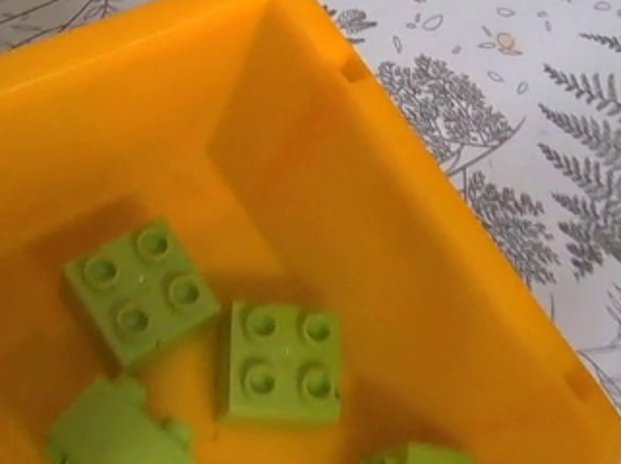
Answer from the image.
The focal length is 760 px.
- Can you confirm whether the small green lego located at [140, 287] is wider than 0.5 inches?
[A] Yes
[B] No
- [A] Yes
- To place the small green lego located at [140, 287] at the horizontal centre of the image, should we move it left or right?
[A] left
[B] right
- [B] right
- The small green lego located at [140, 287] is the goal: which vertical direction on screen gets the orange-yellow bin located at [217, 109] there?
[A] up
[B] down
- [B] down
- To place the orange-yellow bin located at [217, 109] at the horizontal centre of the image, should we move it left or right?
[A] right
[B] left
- [A] right
